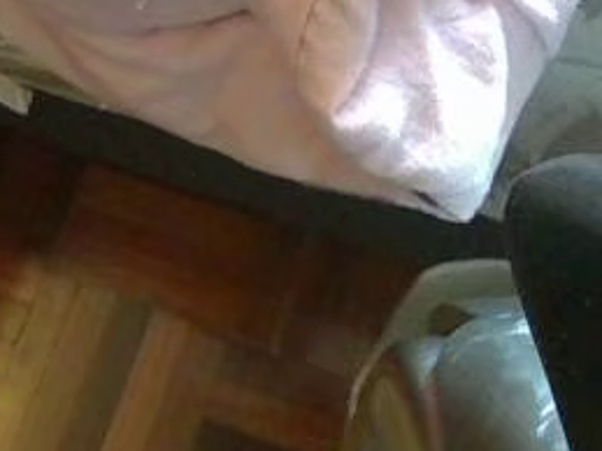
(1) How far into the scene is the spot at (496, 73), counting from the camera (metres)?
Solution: Approximately 0.212 metres.
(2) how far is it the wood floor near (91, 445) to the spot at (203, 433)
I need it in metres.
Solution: Approximately 0.071 metres.
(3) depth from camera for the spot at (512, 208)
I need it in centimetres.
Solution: Approximately 10.7 centimetres.
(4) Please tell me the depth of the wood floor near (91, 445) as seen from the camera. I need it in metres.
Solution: Approximately 0.592 metres.
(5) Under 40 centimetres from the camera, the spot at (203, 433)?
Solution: No.
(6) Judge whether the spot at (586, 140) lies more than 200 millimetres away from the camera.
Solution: Yes.
